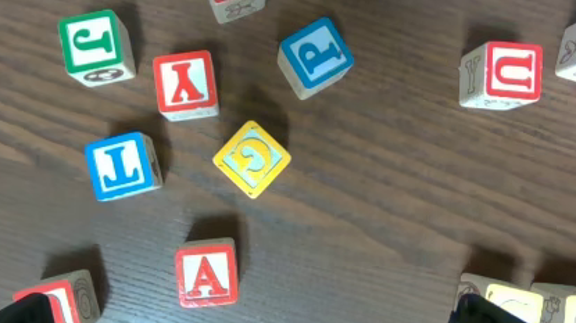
Input: what is distance of the spot at (x=344, y=150) to the camera
Answer in cm. Answer in JSON.
Output: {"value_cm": 26.7}
Input: I want to know how far the spot at (x=289, y=268) is from the spot at (x=344, y=150). Answer in cm. Answer in JSON.
Output: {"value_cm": 7.5}
Input: Give the depth of the spot at (x=10, y=232) relative to the camera. Answer in cm. Answer in JSON.
Output: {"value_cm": 24.6}
